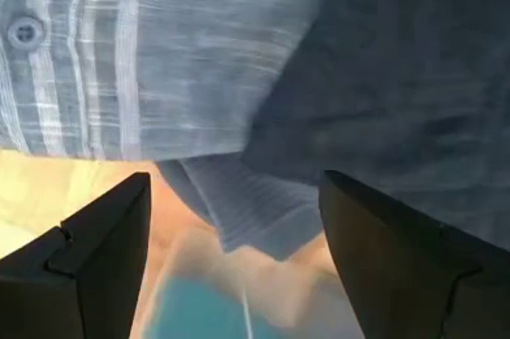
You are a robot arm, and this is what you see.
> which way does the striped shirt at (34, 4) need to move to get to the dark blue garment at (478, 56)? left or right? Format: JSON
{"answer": "right"}
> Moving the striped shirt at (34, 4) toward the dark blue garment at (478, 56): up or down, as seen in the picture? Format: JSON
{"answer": "down"}
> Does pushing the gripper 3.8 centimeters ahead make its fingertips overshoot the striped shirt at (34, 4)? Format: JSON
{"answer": false}
